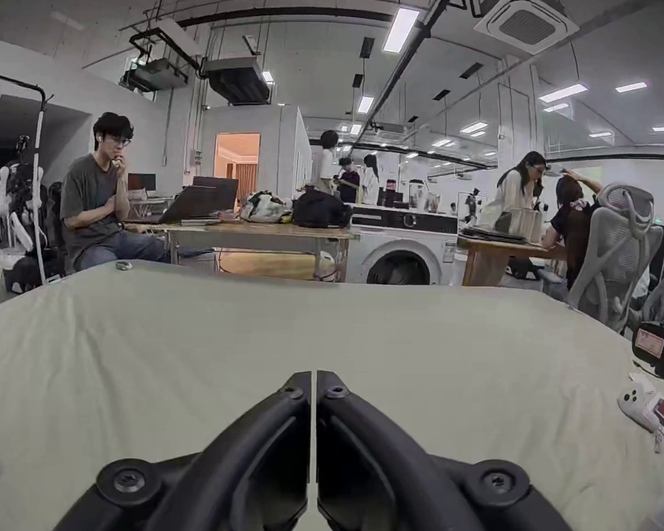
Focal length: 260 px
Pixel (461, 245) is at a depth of 1.31 meters.
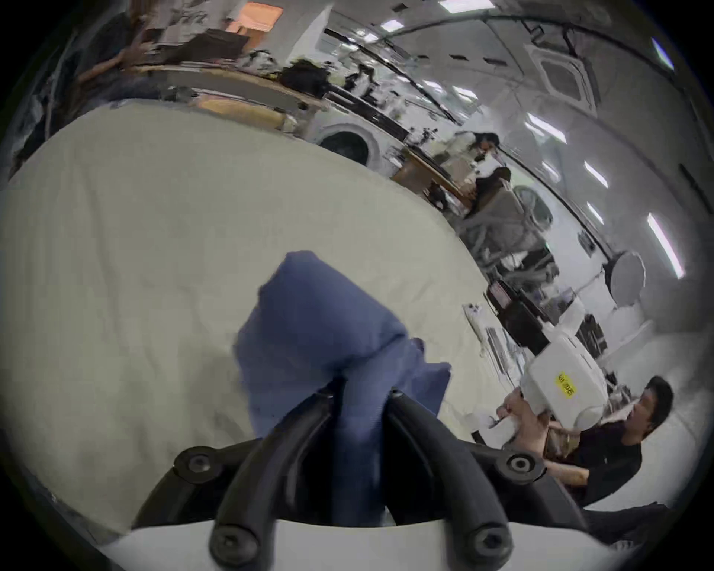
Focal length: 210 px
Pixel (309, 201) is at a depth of 0.43 meters.
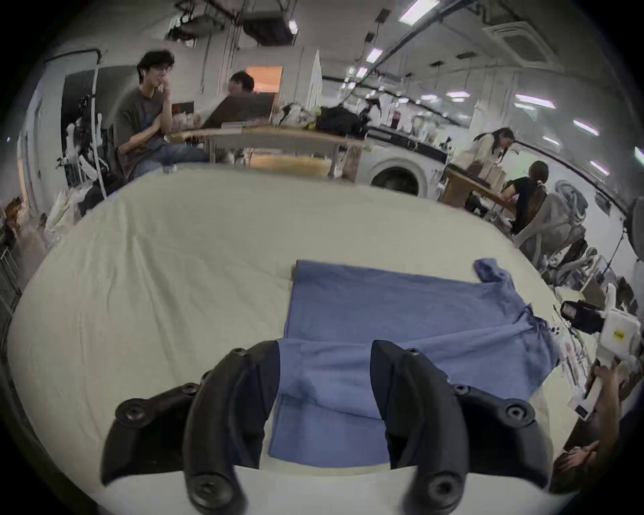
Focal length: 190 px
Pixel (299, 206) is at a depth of 0.51 meters.
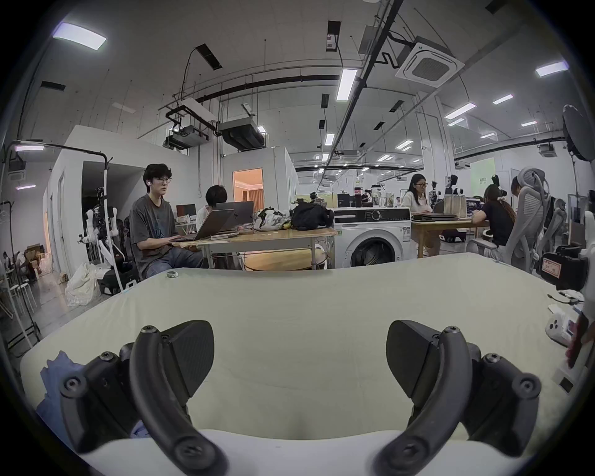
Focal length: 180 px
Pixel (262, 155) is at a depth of 5.59 meters.
